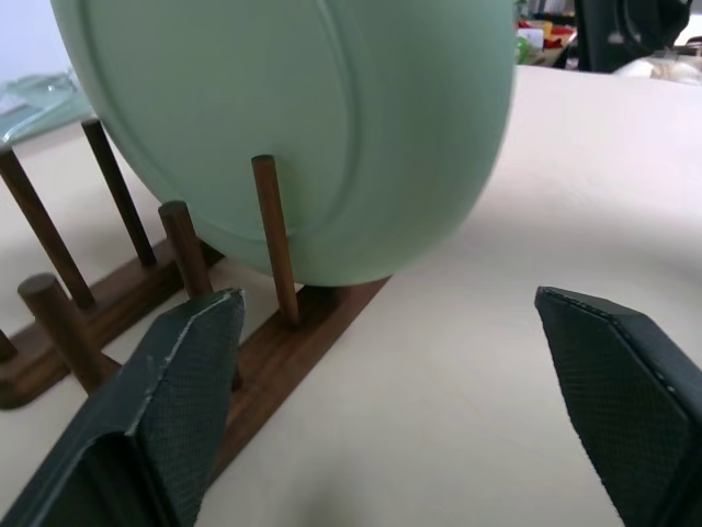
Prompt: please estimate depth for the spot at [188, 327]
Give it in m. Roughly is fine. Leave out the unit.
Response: 0.07

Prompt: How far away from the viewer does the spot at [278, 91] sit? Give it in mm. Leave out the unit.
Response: 132

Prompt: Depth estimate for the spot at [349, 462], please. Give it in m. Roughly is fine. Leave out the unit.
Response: 0.15

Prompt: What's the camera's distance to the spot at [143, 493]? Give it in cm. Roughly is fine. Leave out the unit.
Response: 6

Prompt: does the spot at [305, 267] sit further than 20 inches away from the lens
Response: no

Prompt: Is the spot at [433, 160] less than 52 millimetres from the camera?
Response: no

